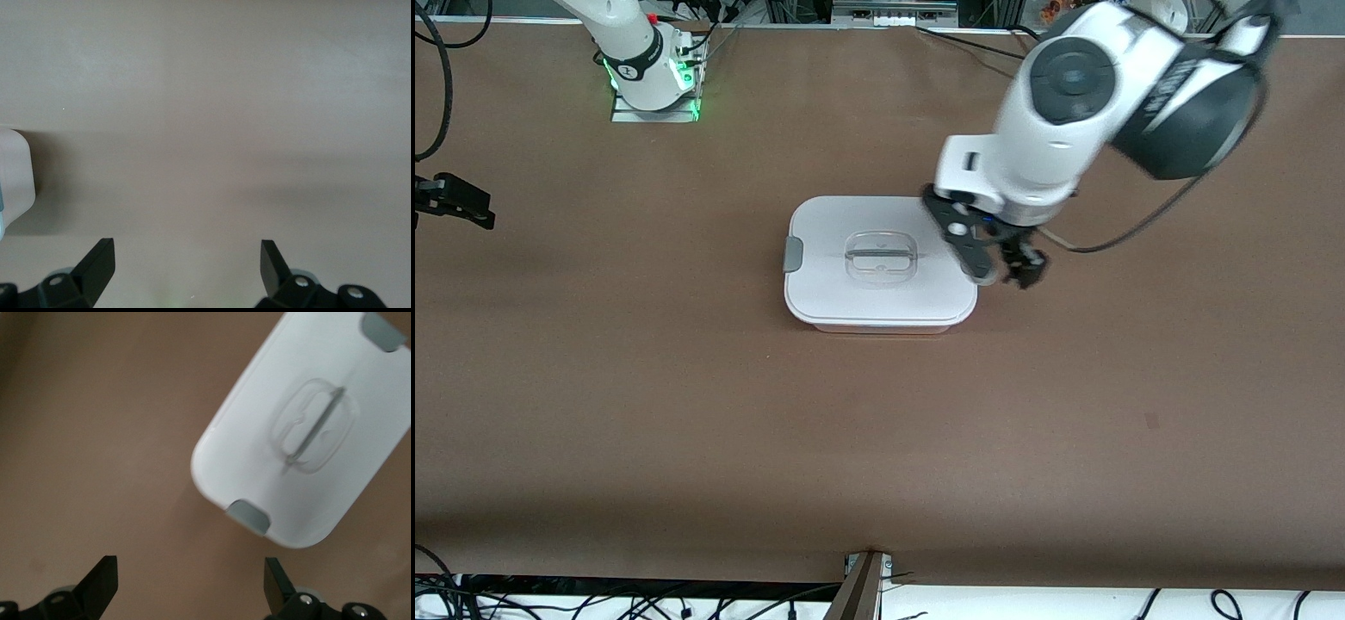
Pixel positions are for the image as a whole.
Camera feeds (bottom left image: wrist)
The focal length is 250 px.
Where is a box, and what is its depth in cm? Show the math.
Position in the image: (257, 439)
Endpoints: (242, 372), (379, 467)
Apparent size = √((379 - 242)² + (467 - 372)²) = 167 px
True size ≈ 24.2 cm
Depth = focal length × true size / apparent size = 250 × 24.2 / 167 = 36.2 cm
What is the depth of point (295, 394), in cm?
33.8
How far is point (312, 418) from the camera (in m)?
0.344
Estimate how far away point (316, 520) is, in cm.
36.9
